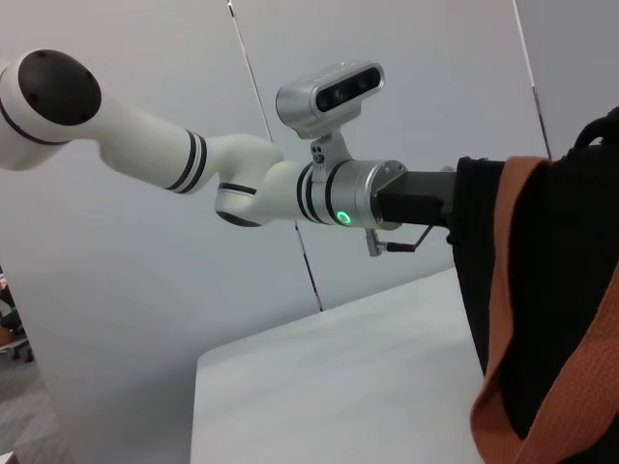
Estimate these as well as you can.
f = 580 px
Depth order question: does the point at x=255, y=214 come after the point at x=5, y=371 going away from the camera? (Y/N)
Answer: N
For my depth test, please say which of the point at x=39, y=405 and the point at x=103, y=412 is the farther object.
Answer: point at x=39, y=405
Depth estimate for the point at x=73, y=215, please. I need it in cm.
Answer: 79.8
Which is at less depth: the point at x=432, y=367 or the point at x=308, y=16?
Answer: point at x=432, y=367
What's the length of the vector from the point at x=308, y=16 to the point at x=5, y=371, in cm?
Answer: 373.2
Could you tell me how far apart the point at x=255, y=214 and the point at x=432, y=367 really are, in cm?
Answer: 22.7
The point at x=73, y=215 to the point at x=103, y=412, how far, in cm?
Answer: 28.0
